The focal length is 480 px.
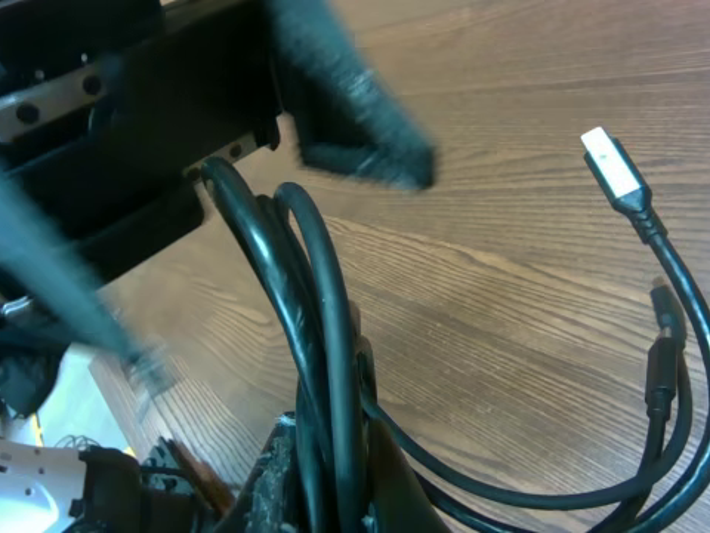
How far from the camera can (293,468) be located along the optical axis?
0.229 feet

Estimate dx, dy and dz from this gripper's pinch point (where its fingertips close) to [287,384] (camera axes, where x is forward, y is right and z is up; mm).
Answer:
(456, -76, -101)

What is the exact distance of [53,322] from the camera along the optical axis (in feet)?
0.427

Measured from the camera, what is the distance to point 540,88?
0.530 m

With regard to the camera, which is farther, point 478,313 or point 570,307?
point 478,313

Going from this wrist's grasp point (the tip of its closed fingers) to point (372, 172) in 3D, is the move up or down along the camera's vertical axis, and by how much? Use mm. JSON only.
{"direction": "up", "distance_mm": 65}

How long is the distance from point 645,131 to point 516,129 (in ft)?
0.430

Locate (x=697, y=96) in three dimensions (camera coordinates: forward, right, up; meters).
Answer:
(0.410, 0.294, 0.146)

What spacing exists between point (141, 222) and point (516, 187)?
1.328 feet

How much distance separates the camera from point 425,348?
0.458 metres

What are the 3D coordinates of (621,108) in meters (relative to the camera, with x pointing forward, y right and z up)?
(0.451, 0.252, 0.149)

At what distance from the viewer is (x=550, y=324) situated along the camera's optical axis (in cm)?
39.3

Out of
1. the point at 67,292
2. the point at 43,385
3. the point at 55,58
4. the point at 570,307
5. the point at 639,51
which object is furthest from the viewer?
the point at 43,385

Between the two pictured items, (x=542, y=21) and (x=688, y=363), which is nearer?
(x=688, y=363)

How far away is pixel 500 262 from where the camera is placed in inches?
17.79

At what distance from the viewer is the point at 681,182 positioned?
0.382 m

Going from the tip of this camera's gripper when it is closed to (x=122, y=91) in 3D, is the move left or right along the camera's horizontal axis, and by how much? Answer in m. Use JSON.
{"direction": "left", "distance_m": 0.066}

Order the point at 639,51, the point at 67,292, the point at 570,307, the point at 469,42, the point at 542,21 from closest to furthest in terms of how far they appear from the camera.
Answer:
the point at 67,292 → the point at 570,307 → the point at 639,51 → the point at 542,21 → the point at 469,42

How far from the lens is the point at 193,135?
163 millimetres

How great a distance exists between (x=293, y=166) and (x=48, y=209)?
0.668 meters

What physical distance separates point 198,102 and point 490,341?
334mm

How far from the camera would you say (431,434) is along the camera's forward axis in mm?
412

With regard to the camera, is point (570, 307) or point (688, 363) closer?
point (688, 363)

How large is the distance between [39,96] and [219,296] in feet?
2.072

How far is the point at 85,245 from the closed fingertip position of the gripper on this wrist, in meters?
0.109

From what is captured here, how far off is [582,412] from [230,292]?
52.4cm

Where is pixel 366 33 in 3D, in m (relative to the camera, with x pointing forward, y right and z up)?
(0.871, 0.020, 0.425)
